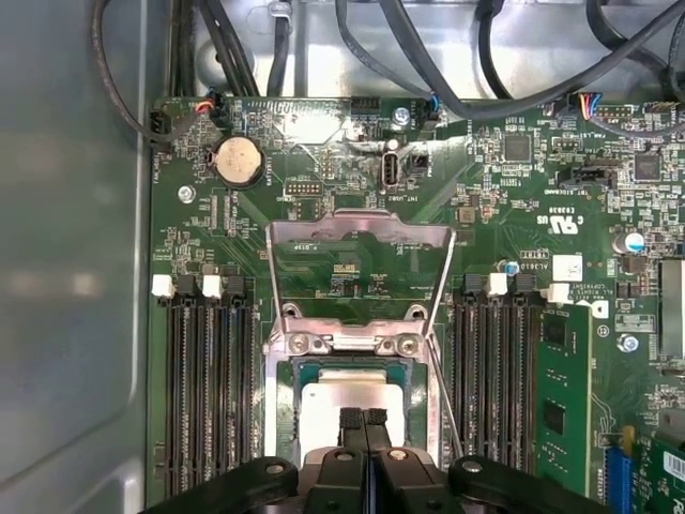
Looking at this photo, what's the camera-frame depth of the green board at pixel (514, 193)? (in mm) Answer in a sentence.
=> The depth of the green board at pixel (514, 193) is 186 millimeters.
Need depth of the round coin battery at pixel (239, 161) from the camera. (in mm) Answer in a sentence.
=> The round coin battery at pixel (239, 161) sits 181 millimeters from the camera.
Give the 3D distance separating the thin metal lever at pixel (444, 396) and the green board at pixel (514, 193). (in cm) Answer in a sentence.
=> From the thin metal lever at pixel (444, 396) to the green board at pixel (514, 193) it is 9 centimeters.
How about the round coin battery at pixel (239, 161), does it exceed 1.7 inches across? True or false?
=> false
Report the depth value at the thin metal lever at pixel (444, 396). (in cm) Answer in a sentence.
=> The estimated depth of the thin metal lever at pixel (444, 396) from the camera is 18 centimeters.
